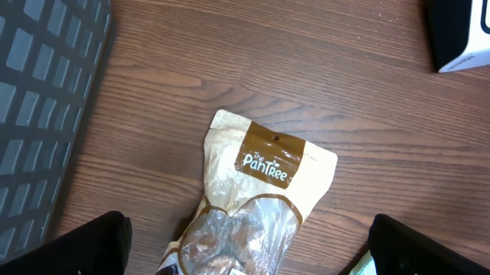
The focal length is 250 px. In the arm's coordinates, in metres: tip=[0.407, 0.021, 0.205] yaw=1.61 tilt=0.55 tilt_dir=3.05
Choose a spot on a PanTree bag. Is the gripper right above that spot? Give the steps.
PanTree bag: at (269, 170)
Spot straight below the gripper: (231, 183)
Error right in the picture ≈ 0.042 m
Error up in the picture ≈ 0.014 m
Picture right, in the arm's axes = (cos(yaw), sin(yaw)) = (cos(1.61), sin(1.61)) = (-0.039, 0.999)
Picture up, in the arm's axes = (-sin(yaw), cos(yaw)) = (-0.999, -0.039)
Move = error right × picture right + error up × picture up = 0.042 × (-0.039, 0.999) + 0.014 × (-0.999, -0.039) = (-0.016, 0.041) m
New position = tip + move = (0.407, 0.021) + (-0.016, 0.041) = (0.391, 0.062) m
Length of the move = √((-0.016)² + 0.041²) = 0.044 m
Lined up (within 0.02 m)? 0.044 ≥ 0.02, so no
